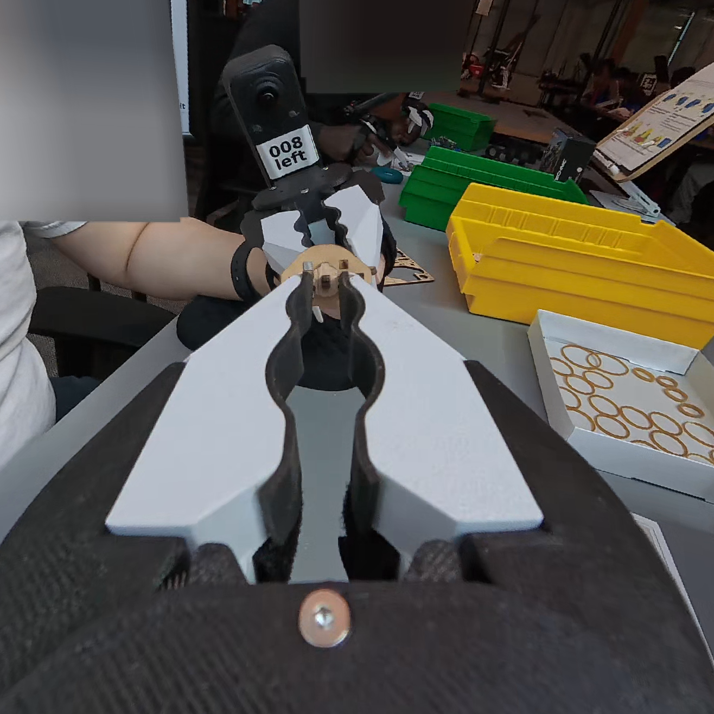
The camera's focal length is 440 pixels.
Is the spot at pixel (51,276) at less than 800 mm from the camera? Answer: Nope.
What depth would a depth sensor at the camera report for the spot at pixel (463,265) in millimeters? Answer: Approximately 515 mm.
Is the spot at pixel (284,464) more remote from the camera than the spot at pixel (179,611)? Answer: Yep.
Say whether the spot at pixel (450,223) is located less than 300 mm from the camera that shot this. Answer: Nope.
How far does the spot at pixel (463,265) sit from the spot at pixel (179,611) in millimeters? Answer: Approximately 505 mm.
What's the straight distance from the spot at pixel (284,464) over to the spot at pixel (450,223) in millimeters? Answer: Approximately 613 mm.
